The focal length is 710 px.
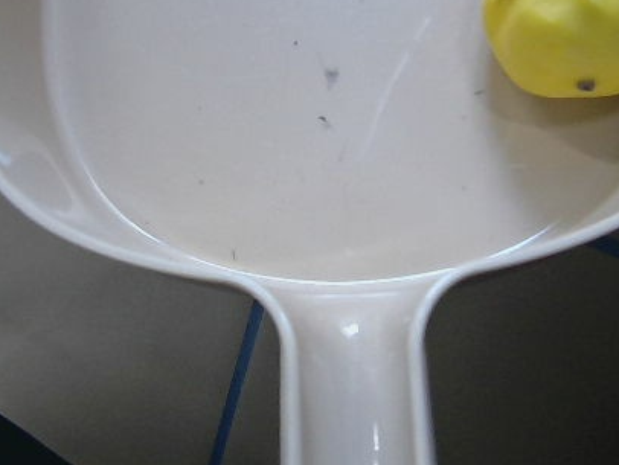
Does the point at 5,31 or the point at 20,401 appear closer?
the point at 5,31

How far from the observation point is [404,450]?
0.127 m

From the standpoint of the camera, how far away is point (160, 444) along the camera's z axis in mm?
613

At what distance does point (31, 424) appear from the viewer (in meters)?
0.691

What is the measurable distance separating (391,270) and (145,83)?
0.100 m

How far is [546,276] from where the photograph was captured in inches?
16.77

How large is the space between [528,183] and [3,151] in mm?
150

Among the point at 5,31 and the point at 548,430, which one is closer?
the point at 5,31

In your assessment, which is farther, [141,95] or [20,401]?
[20,401]

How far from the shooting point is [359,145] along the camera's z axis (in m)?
0.221

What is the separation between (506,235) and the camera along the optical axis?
0.208 metres

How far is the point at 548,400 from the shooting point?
17.47 inches

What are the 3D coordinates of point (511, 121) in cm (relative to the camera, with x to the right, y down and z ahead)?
(6.3, -3.5, 22.1)

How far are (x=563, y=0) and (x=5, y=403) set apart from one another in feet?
2.193

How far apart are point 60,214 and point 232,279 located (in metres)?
0.057

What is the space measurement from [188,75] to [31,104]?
50 mm

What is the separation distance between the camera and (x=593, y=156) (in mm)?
210

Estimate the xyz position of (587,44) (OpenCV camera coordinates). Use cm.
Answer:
(7.6, -5.1, 19.3)

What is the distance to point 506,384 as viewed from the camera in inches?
17.89

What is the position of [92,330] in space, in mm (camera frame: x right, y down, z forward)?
(-189, 84, 621)

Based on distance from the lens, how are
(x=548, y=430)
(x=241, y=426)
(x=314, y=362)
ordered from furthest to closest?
(x=241, y=426) → (x=548, y=430) → (x=314, y=362)

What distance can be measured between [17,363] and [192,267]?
589 mm

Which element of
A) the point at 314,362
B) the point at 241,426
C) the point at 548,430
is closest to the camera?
the point at 314,362
